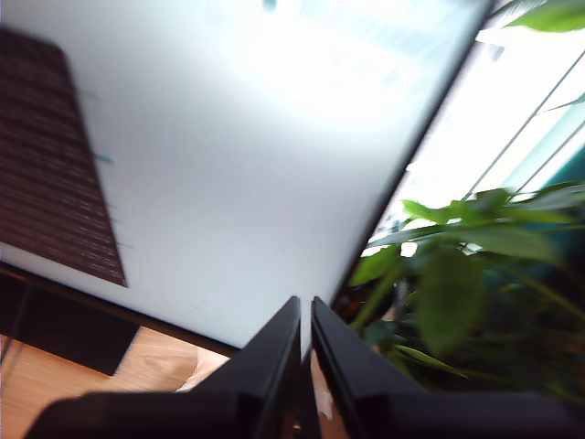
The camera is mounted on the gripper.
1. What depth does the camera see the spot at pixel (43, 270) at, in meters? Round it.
That's 0.36 meters.
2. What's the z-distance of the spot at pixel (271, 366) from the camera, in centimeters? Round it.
9 centimeters or so.
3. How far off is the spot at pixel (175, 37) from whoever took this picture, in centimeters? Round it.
The camera is 16 centimeters from the spot at pixel (175, 37).
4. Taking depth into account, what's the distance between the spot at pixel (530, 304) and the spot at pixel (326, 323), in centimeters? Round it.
Just about 24 centimeters.
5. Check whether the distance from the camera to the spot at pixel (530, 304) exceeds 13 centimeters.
yes
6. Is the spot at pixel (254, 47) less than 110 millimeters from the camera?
no
